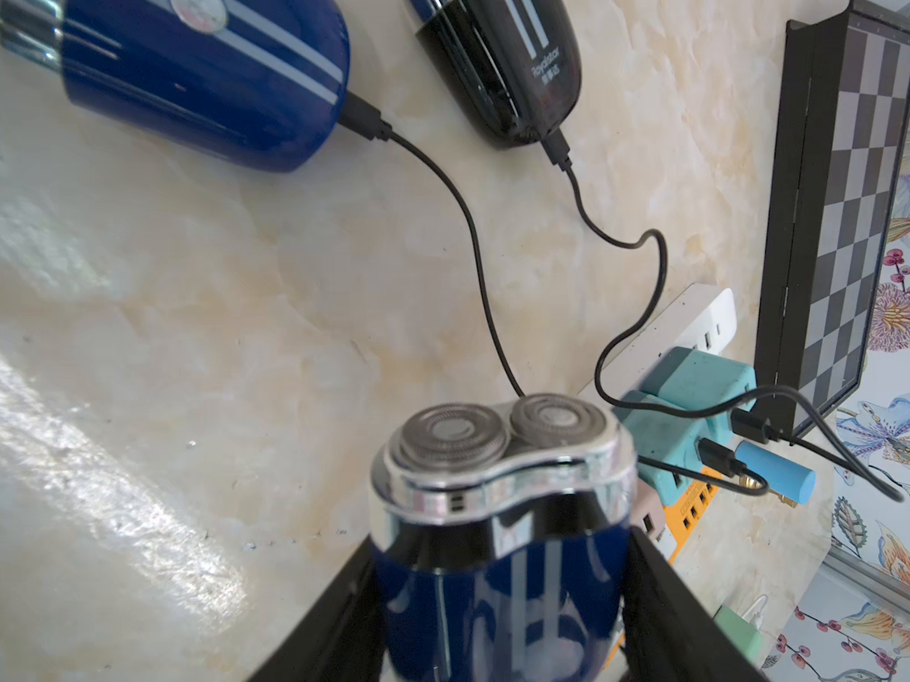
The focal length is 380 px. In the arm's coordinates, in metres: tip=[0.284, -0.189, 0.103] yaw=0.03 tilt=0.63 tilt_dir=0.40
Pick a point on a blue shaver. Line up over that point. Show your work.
Blue shaver: at (227, 74)
Spot straight below the gripper: (391, 410)
Error right in the image ≈ -0.042 m
Error up in the image ≈ 0.107 m
Image right, in the arm's axes = (cos(yaw), sin(yaw)) = (cos(0.03), sin(0.03)) = (1.000, 0.030)
Image up, in the arm's axes = (-sin(yaw), cos(yaw)) = (-0.030, 1.000)
Move = error right × image right + error up × image up = -0.042 × (1.000, 0.030) + 0.107 × (-0.030, 1.000) = (-0.045, 0.106) m
New position = tip + move = (0.284, -0.189) + (-0.045, 0.106) = (0.239, -0.083) m
Length of the move = √((-0.045)² + 0.106²) = 0.115 m
Lined up before moving (within 0.02 m)? 0.115 ≥ 0.02, so no
